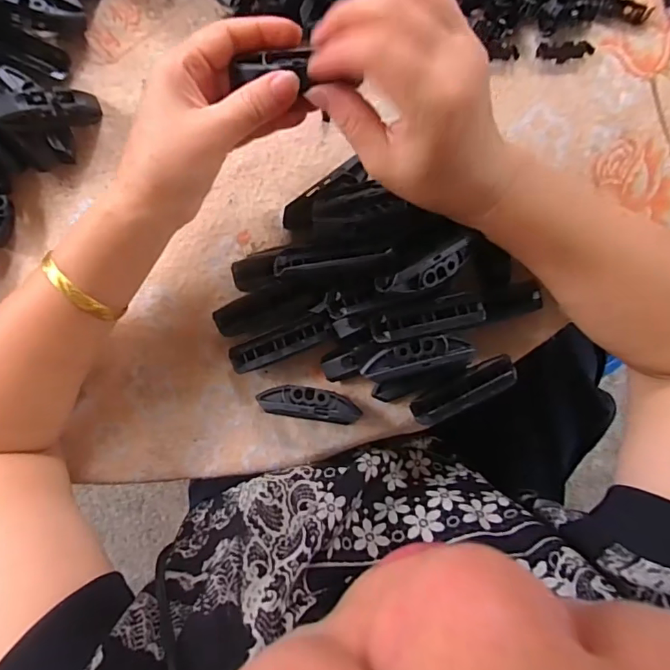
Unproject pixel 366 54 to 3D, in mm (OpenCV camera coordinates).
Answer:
(13, -128, 221)

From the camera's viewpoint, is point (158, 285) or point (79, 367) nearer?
point (79, 367)

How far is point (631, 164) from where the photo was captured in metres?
0.34

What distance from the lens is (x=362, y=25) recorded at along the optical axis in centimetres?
22.1

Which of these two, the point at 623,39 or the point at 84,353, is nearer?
the point at 84,353

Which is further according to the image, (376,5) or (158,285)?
(158,285)

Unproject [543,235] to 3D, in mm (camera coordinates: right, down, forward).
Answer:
(119, -57, 291)

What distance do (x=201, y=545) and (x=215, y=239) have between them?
21.0 centimetres

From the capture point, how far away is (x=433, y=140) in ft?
0.77

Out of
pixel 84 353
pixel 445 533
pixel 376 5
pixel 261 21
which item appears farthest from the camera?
pixel 445 533

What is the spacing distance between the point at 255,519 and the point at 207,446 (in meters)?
0.08

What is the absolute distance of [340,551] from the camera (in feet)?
0.98

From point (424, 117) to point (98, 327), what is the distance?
0.725 feet

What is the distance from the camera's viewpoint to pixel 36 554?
232 millimetres

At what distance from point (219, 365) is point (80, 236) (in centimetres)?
13.1

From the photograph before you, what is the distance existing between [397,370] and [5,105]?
29.9 centimetres

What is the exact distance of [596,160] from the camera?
0.34 m

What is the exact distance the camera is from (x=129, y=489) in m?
1.05

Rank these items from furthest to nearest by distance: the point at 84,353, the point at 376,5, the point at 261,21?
the point at 84,353 → the point at 261,21 → the point at 376,5

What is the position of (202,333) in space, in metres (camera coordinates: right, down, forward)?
(-0.098, 0.000, 0.335)

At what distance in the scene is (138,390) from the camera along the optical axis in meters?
0.33

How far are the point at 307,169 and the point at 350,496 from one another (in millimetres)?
226

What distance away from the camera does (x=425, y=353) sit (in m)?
0.31
